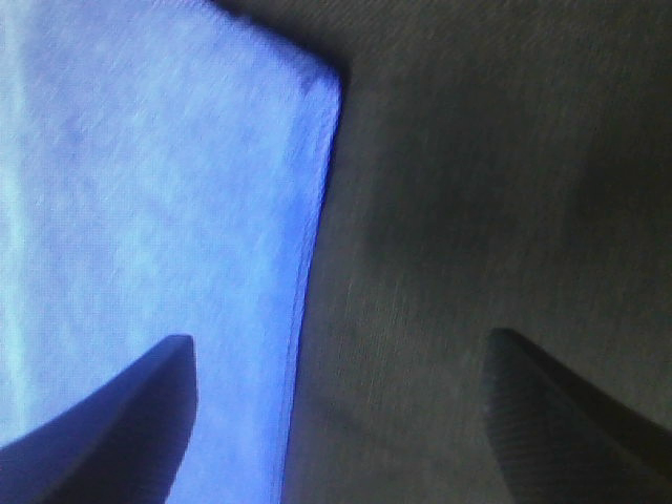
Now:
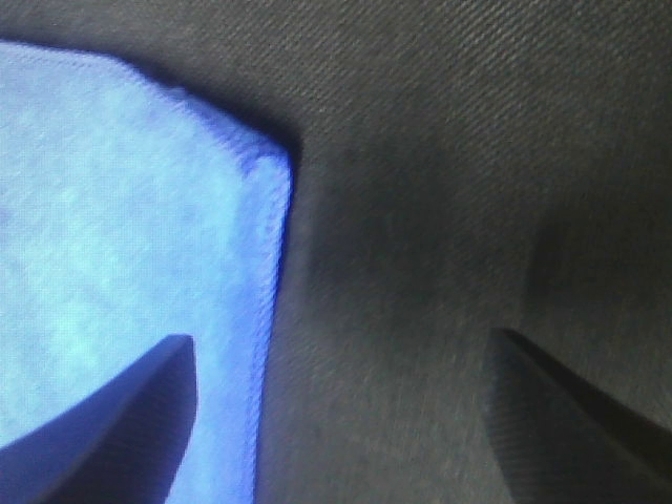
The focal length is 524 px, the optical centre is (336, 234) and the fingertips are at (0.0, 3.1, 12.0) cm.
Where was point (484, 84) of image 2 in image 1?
[516, 15]
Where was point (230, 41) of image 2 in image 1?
out of view
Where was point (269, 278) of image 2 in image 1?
[316, 193]
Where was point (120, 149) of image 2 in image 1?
[187, 75]
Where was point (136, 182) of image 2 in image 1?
[200, 106]
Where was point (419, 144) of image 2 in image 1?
[454, 71]
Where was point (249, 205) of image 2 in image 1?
[302, 125]
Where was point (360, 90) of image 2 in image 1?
[405, 21]
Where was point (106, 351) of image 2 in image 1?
[167, 260]
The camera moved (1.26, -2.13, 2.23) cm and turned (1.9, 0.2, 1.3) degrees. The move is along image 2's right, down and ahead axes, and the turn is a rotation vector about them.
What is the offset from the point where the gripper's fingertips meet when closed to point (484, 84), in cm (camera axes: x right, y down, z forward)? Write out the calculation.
In image 1: (516, 15)
Lens distortion: small
Corrected for the turn = (516, 15) rotated by (-1.9, -0.2, -1.3) degrees = (507, 31)
Parallax in y = 31 - 84 = -53 px
Pixels from centre = 31 - 234 = -203 px
Depth = (focal length * move down - pixels from centre * move ahead) / parallax = (524 * (-2.13) - (-203) * 2.23) / (-53) = (-1116.12 - (-452.69)) / (-53) = -663.43 / (-53) = 12.5 cm
Right of the camera = (x - centre x) * depth / focal length = (484 - 336) * 12.5 / 524 = 3.5 cm
Down from the camera = (y - centre y) * depth / focal length = (84 - 234) * 12.5 / 524 = -3.6 cm
From the fingertips = (right, down, depth) - fingertips = (3.5, -3.6, 12.5) - (0.0, 3.1, 12.0) = (3.5, -6.7, 0.5) cm
If I closed now, would that point be between the fingertips? no
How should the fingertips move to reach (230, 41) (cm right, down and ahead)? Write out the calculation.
In image 1: out of view, so can't triangulate
Estimated depth ~ 14.4 cm
Right of the camera = (x - centre x) * depth / focal length = (230 - 336) * 14.4 / 524 = -2.9 cm
Down from the camera = (y - centre y) * depth / focal length = (41 - 234) * 14.4 / 524 = -5.3 cm
From the fingertips = (right, down, depth) - fingertips = (-2.9, -5.3, 14.4) - (0.0, 3.1, 12.0) = (-2.9, -8.4, 2.4) cm
If I closed now, would that point be between the fingertips? no
